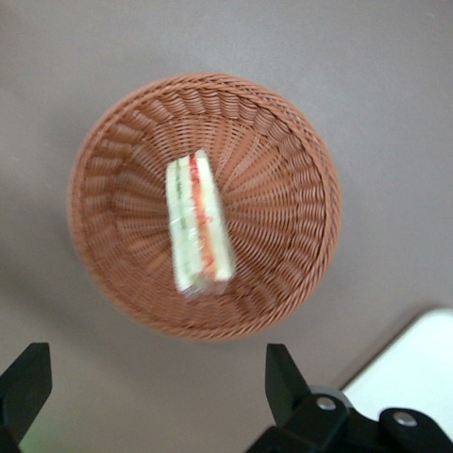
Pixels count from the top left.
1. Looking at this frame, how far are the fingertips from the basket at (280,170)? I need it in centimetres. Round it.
30 cm.
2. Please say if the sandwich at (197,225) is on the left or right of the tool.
The answer is right.
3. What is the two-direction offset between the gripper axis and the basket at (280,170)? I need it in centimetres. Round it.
In the end effector's frame, pointing the fingers straight at the basket at (280,170) calls for a shift of 12 cm right and 8 cm up.
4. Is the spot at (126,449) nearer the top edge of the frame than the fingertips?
No.
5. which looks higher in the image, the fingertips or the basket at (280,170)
The basket at (280,170) is higher in the image.
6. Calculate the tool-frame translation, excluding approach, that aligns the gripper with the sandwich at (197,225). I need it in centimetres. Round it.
It's 2 cm right and 3 cm up in the gripper's frame.
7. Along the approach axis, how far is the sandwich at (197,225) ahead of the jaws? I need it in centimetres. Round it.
Around 20 cm to go.
